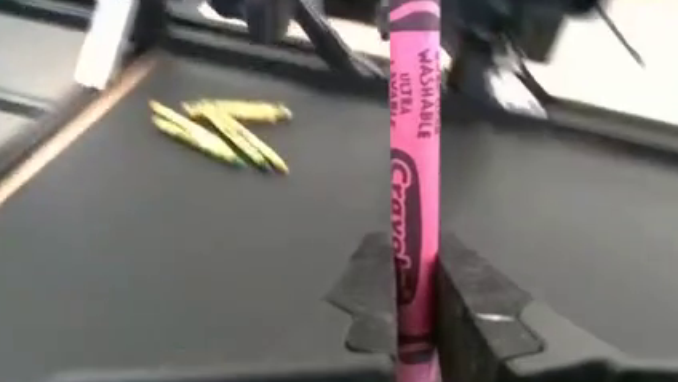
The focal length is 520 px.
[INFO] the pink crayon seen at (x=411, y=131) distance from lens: 91 mm.
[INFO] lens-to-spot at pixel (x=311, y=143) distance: 487 mm.
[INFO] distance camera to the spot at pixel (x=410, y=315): 98 mm.
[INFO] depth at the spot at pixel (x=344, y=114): 538 mm.
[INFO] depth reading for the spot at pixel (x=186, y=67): 565 mm.
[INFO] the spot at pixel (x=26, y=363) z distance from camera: 287 mm.
